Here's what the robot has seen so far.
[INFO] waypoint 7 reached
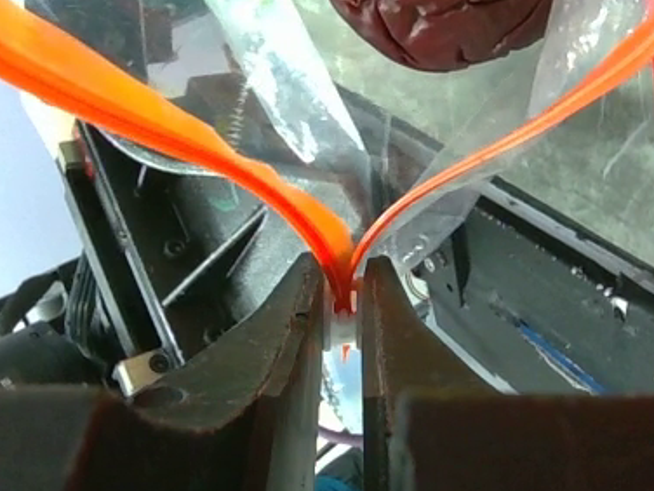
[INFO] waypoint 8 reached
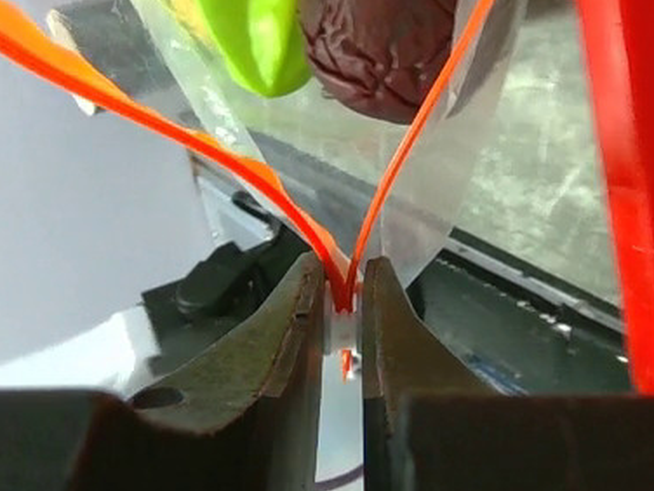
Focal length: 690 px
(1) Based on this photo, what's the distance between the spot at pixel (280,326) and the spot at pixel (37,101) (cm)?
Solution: approx. 61.4 cm
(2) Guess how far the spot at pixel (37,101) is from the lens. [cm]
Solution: approx. 63.9 cm
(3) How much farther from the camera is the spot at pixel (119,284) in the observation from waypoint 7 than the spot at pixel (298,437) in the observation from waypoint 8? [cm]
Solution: 15.9 cm
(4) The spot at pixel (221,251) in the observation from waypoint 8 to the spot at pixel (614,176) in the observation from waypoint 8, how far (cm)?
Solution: approx. 34.6 cm
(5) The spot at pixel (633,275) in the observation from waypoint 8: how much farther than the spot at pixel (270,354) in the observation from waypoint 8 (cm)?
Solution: approx. 7.6 cm
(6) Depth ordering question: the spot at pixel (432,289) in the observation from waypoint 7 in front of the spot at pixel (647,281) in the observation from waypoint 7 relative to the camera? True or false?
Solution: false
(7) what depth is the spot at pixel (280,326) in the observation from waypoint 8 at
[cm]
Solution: approx. 10.2 cm
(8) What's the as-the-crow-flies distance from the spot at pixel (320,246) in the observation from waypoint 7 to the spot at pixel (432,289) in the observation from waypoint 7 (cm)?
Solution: approx. 31.9 cm
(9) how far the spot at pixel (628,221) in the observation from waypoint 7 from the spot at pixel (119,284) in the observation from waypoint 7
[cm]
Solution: approx. 18.7 cm
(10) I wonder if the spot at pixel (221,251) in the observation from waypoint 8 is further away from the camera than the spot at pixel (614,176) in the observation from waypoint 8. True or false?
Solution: true
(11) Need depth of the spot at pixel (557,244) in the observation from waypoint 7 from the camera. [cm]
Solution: approx. 30.8 cm
